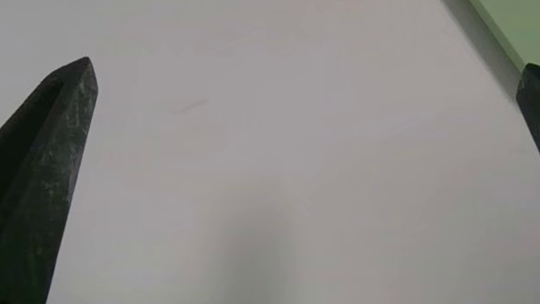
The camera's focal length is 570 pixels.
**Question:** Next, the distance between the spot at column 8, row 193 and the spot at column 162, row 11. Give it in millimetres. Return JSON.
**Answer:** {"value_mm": 233}

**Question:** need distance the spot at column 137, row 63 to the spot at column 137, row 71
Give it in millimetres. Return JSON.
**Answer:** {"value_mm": 5}

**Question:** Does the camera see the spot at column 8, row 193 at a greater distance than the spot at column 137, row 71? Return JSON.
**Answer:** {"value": false}

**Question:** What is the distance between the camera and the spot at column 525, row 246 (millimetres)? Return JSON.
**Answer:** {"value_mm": 234}

